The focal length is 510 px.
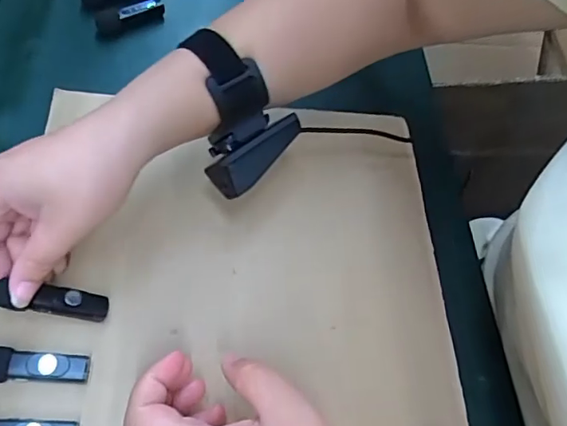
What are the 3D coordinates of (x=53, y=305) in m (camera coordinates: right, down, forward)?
(-0.139, 0.056, 0.301)

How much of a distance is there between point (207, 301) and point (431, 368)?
0.504 ft

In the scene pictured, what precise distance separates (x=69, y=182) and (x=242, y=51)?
0.127 m

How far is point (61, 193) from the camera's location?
0.868ft

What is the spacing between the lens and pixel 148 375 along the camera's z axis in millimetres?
263

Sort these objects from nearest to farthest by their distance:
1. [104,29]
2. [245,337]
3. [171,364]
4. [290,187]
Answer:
[171,364]
[245,337]
[290,187]
[104,29]

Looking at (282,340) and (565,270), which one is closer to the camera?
(565,270)

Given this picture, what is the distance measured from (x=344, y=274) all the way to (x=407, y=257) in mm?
51

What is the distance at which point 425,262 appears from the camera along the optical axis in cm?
38.5

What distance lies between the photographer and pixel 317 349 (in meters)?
0.341

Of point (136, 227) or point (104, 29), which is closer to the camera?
point (136, 227)

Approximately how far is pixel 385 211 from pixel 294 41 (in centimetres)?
15.4

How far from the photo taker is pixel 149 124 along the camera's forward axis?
0.937ft

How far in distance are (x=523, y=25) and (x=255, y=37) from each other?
0.517ft

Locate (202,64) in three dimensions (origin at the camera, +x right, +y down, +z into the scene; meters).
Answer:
(-0.048, -0.088, 0.294)

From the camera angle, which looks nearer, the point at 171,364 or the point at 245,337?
the point at 171,364

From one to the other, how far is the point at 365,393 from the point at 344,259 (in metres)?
0.091

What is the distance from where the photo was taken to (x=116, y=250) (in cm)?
34.0

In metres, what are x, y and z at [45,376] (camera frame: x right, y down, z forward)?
(-0.137, 0.094, 0.290)

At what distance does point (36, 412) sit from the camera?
0.953 ft

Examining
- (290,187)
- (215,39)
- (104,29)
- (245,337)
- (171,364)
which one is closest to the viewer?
(171,364)

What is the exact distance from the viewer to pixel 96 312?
12.49 inches

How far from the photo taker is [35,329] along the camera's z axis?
1.000ft
